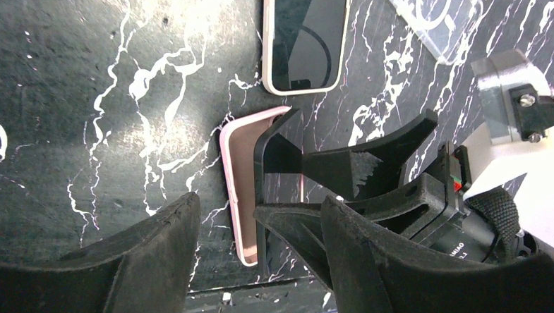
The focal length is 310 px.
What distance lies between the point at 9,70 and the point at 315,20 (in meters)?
0.21

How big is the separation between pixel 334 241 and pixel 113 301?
0.08m

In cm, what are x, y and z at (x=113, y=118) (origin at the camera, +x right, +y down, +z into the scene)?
(-11.0, -2.6, 20.1)

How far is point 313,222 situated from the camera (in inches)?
7.90

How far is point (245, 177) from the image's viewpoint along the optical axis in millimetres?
273

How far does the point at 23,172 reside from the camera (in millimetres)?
184

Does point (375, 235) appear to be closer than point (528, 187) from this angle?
Yes

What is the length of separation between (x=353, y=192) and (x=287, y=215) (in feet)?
0.27

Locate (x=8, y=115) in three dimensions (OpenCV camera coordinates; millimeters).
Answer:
(-158, -24, 171)

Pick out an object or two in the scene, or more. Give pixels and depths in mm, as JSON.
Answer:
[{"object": "case", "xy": [240, 195], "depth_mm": 277}]

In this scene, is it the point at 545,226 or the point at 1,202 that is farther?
the point at 545,226

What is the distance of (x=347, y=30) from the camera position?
0.913 feet

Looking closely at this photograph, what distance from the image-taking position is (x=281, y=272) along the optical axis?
347 mm

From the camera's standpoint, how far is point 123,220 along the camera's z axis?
0.23 m

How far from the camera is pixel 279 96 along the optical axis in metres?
0.26

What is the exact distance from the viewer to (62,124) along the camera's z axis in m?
0.19

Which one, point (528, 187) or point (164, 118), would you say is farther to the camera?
point (528, 187)

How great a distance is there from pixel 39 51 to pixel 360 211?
0.680ft
